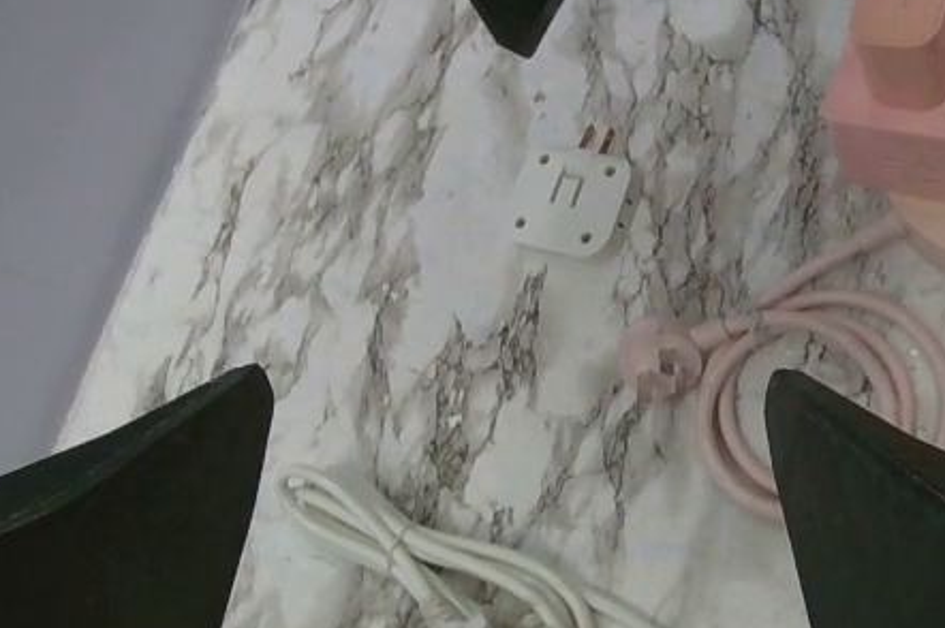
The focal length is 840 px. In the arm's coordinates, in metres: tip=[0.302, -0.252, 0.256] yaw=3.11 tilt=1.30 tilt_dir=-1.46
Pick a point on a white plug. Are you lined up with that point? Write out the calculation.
White plug: at (574, 193)
Going straight down, the gripper lands at: (800, 524)
Gap right in the image ≈ -0.094 m
Gap up in the image ≈ 0.171 m
Image right, in the arm's axes = (cos(yaw), sin(yaw)) = (cos(3.11), sin(3.11)) = (-1.000, 0.032)
Image up, in the arm's axes = (-sin(yaw), cos(yaw)) = (-0.032, -1.000)
Move = gap right × image right + gap up × image up = -0.094 × (-1.000, 0.032) + 0.171 × (-0.032, -1.000) = (0.089, -0.174) m
New position = tip + move = (0.302, -0.252) + (0.089, -0.174) = (0.391, -0.426) m
Length of the move = √(0.089² + (-0.174)²) = 0.195 m
Lined up (within 0.02 m)? 0.195 ≥ 0.02, so no
